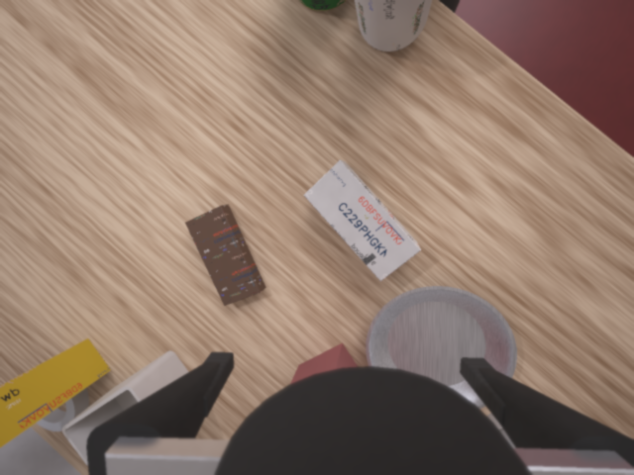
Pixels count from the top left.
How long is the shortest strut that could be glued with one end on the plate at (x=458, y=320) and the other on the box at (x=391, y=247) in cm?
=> 2.9 centimeters.
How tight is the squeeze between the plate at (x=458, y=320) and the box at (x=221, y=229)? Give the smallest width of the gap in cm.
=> 13.3 centimeters.
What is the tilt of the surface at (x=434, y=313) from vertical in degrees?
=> 90°.
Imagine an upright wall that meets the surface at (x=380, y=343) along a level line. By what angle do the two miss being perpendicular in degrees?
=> 33°.
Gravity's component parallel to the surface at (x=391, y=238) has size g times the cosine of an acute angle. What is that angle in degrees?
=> 90°.
